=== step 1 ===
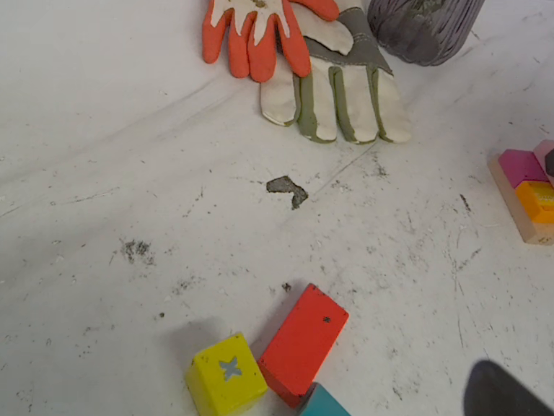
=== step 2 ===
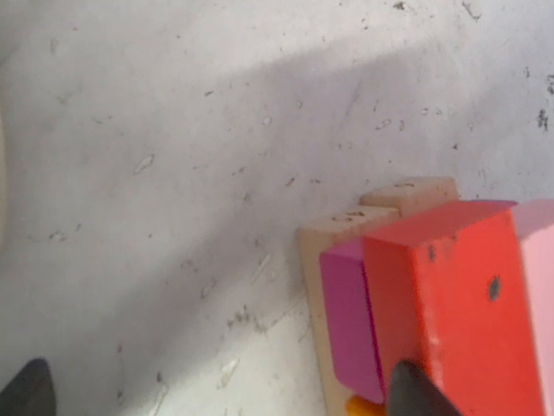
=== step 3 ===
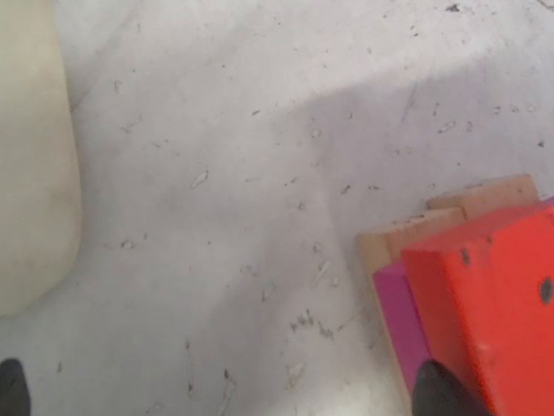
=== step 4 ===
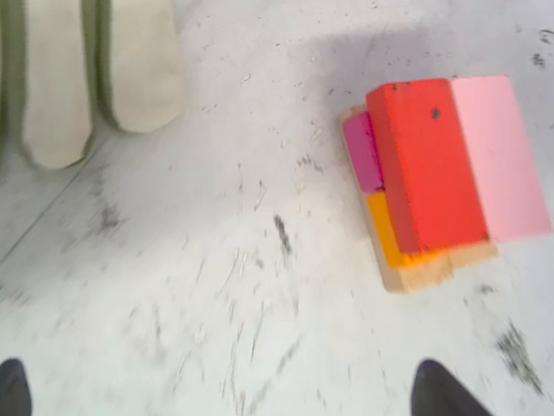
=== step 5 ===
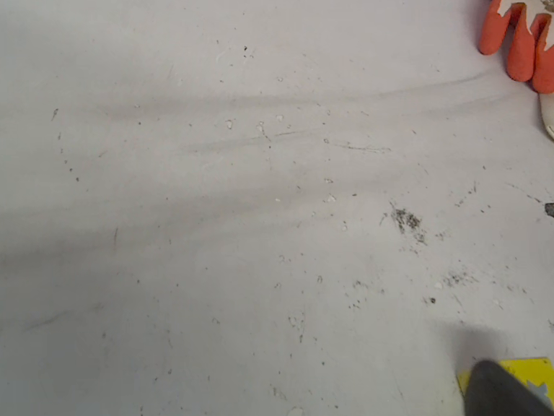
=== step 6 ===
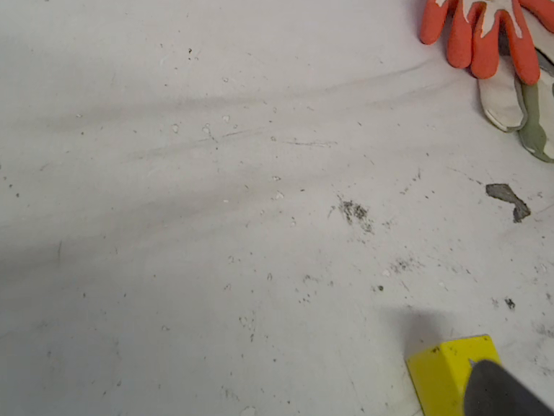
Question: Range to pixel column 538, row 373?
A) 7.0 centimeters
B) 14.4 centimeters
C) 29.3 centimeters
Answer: C) 29.3 centimeters

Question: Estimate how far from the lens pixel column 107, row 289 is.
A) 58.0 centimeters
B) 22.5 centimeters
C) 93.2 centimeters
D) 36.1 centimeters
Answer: B) 22.5 centimeters

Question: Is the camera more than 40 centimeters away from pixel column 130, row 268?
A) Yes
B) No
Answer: B) No

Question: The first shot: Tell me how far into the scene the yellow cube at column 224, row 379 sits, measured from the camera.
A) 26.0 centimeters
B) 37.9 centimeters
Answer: A) 26.0 centimeters

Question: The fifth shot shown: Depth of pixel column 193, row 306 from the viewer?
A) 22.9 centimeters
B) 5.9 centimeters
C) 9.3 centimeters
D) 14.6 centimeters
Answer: A) 22.9 centimeters

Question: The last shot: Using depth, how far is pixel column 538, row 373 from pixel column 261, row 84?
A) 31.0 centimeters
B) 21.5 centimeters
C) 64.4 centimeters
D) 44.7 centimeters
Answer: B) 21.5 centimeters

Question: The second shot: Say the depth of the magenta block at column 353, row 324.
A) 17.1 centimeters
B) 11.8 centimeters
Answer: B) 11.8 centimeters

